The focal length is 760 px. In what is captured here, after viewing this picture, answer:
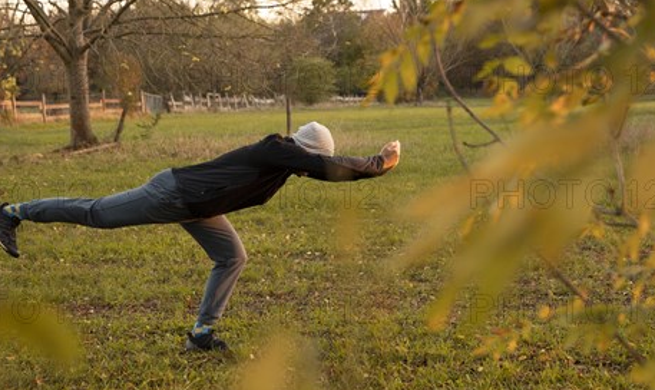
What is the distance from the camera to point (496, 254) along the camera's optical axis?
0.55m

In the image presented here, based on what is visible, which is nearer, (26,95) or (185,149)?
(185,149)

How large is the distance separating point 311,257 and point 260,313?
1930 mm

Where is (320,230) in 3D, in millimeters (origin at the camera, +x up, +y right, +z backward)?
(-404, -83, -8699)

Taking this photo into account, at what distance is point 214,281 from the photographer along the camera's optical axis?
4.85 m

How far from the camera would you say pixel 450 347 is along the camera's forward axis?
485 centimetres

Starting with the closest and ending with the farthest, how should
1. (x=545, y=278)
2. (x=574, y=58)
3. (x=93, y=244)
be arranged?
(x=574, y=58), (x=545, y=278), (x=93, y=244)

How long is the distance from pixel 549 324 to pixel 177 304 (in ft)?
9.17

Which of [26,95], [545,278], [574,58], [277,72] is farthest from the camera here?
[26,95]

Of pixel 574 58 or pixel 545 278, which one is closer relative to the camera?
pixel 574 58

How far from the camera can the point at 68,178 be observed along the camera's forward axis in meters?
13.2

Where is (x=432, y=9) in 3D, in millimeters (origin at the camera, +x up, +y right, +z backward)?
(309, 174, -1265)

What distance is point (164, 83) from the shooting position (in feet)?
59.3

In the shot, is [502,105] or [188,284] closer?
[502,105]

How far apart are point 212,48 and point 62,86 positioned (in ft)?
29.5

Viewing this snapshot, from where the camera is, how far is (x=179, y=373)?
14.6ft

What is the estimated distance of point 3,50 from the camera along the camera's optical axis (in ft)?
50.5

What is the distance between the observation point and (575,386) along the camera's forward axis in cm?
420

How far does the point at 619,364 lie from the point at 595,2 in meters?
3.51

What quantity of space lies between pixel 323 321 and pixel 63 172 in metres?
10.1

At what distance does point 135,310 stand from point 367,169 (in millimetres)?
2530

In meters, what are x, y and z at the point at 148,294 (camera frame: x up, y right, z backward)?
(-0.82, -1.47, -6.20)

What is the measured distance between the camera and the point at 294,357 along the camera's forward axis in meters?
0.89
